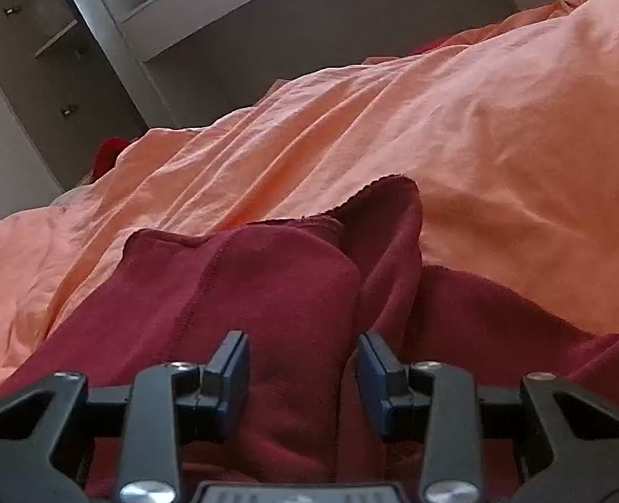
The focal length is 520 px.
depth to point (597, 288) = 204 millimetres
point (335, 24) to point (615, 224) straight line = 2159 millimetres
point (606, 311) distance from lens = 197 millimetres
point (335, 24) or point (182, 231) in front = Point (182, 231)
